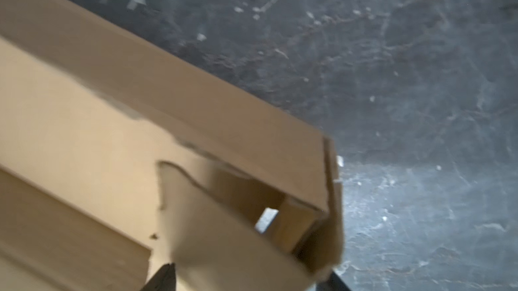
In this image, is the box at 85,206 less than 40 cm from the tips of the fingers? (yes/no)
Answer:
yes
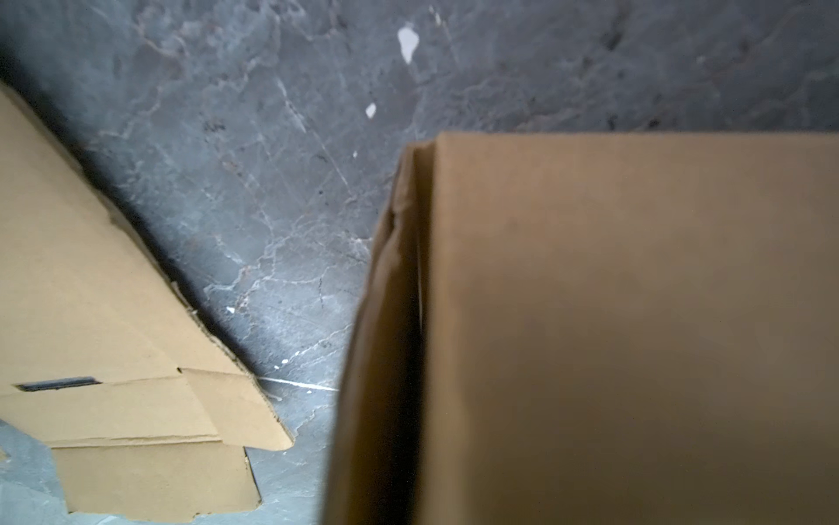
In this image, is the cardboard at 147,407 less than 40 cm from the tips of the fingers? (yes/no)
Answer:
yes
